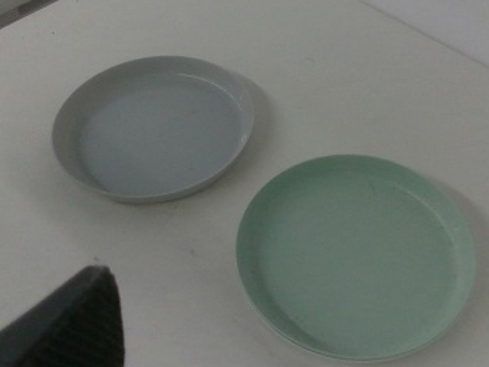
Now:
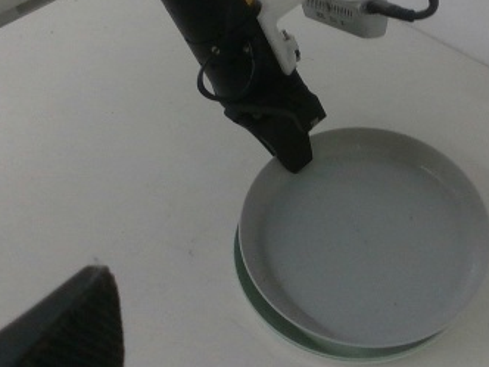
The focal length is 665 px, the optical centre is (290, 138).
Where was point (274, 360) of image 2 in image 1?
[275, 359]
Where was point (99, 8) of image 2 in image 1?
[100, 8]
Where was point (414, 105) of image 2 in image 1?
[414, 106]
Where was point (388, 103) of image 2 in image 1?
[388, 104]
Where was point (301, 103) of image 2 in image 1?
moved
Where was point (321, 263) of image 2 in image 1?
[322, 262]
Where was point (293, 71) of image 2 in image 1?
moved
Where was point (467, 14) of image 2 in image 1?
[467, 15]
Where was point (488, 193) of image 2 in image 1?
[487, 194]
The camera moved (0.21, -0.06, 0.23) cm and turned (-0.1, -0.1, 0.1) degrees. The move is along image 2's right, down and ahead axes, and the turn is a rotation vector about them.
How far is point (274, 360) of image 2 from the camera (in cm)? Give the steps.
Same point in image 1: (275, 359)
Lens distortion: small
Corrected for the turn = (275, 359) rotated by (0.1, 0.1, -0.1) degrees = (277, 358)
Parallax in x = 277 − 274 = 3 px, too small to triangulate
Estimated depth ≈ 47.9 cm
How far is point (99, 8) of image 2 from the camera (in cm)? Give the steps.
Same point in image 1: (100, 8)
Lens distortion: small
Corrected for the turn = (100, 8) rotated by (0.1, 0.1, -0.1) degrees = (101, 7)
Parallax in x = 101 − 99 = 2 px, too small to triangulate
Estimated depth ≈ 76.3 cm
